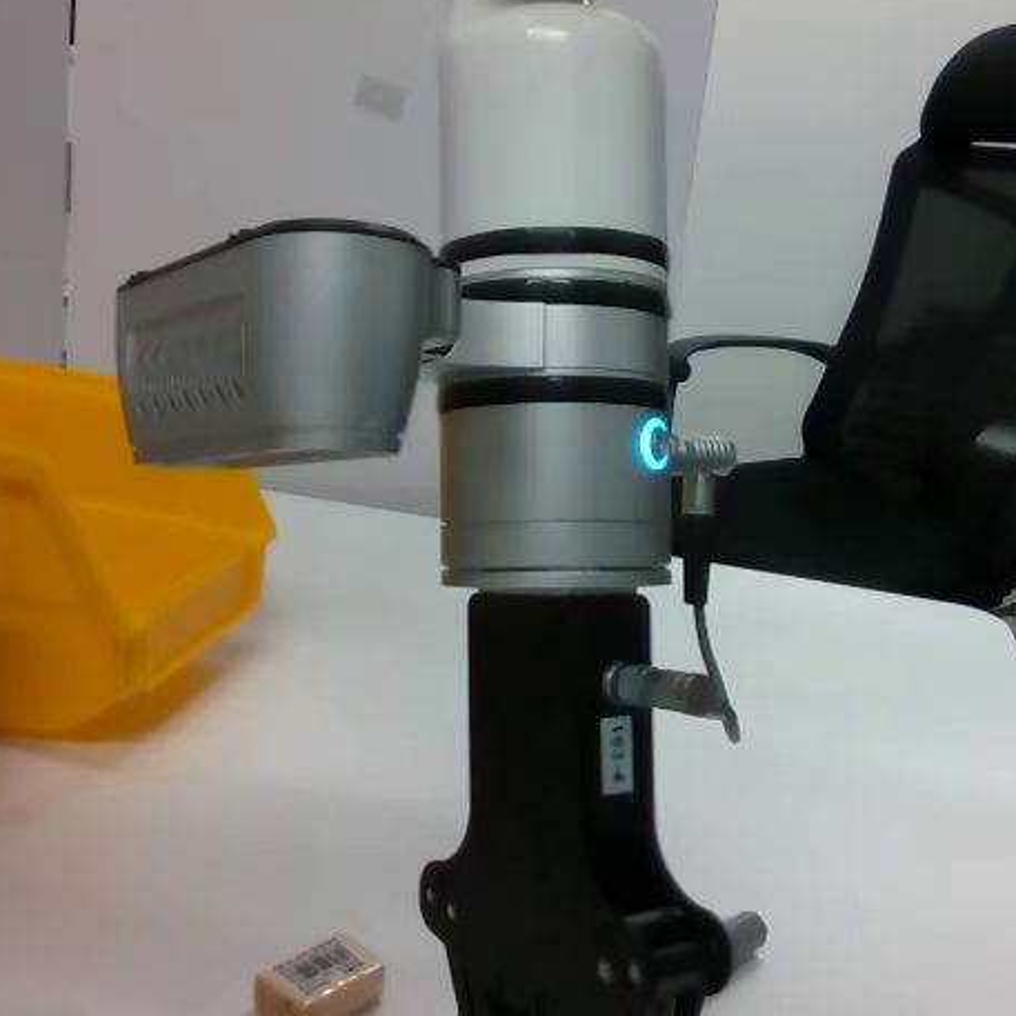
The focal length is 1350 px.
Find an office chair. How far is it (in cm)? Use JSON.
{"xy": [970, 350], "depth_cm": 224.2}
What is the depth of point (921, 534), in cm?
205.6
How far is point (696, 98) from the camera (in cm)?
83.7
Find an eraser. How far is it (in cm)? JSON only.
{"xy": [319, 974], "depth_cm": 39.2}
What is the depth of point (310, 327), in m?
0.273
